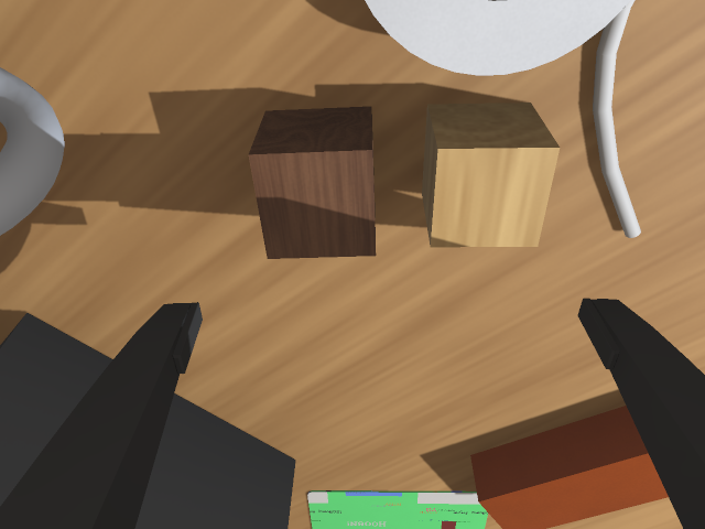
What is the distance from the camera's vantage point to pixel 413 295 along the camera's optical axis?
181mm

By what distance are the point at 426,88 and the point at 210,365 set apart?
12.7 centimetres

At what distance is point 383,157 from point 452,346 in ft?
0.26

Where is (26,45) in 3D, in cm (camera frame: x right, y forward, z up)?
(-8.1, 13.5, 5.4)

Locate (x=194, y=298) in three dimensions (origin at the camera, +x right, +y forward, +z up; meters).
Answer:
(-0.053, 0.184, -0.011)

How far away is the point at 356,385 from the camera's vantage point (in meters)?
0.21

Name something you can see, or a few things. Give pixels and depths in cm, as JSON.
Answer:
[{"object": "block", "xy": [315, 182], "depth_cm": 12.7}, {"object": "cube", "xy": [486, 174], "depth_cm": 12.4}, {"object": "card", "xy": [396, 509], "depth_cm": 26.2}]

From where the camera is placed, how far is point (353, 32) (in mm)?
132

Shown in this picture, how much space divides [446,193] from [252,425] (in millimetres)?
144

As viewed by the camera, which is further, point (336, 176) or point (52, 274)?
point (52, 274)

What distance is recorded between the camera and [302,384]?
209mm

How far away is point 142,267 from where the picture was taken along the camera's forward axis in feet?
0.58

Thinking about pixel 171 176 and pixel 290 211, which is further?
pixel 171 176

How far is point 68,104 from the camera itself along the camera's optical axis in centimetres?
14.4

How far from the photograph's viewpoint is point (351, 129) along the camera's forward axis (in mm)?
131

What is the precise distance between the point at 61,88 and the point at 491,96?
11.2cm

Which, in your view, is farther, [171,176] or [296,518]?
[296,518]

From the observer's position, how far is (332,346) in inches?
7.75
